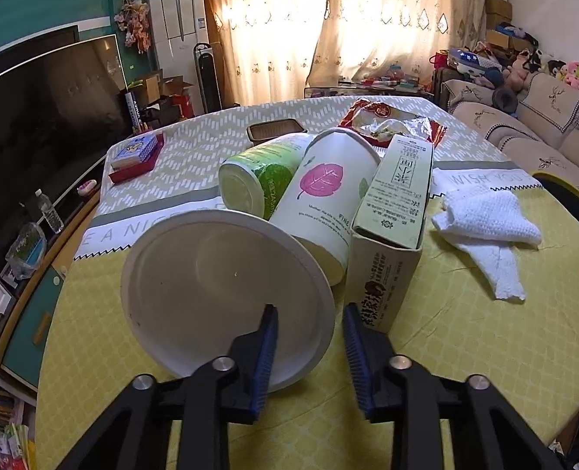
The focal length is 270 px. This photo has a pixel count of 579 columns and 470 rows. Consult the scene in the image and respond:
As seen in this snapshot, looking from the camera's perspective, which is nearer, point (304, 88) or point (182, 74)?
point (182, 74)

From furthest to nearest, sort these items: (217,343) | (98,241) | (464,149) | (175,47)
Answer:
(175,47) > (464,149) > (98,241) > (217,343)

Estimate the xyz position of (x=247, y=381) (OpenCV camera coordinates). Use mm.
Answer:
(-13, 43, 69)

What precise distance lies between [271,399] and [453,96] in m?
2.45

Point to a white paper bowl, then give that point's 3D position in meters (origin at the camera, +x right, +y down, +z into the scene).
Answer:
[222,293], at (-0.033, 0.028, 0.126)

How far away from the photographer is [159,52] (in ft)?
5.87

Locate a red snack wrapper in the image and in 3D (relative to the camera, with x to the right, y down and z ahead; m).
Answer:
(387,121), at (0.096, -0.115, 0.238)

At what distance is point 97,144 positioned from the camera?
1351mm

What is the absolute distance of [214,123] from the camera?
0.41 metres

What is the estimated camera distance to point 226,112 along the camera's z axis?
0.42m

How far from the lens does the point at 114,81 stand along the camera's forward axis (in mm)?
1360

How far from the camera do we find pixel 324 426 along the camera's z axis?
104 millimetres

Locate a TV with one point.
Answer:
(35, 136)

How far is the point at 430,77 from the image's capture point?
219.9cm

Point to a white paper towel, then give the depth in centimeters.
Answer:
[487, 228], 17.1 centimeters

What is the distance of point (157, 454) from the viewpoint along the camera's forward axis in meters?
0.05

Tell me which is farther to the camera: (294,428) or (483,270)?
(483,270)

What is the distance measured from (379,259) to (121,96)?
6.976ft

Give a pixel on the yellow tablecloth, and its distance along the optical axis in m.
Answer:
[461, 353], 0.120 m

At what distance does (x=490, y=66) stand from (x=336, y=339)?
268.1cm

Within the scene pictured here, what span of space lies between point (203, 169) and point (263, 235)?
0.25m

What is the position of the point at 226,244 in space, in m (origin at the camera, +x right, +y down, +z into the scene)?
(-0.028, 0.004, 0.116)

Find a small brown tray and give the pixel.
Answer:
(277, 130)
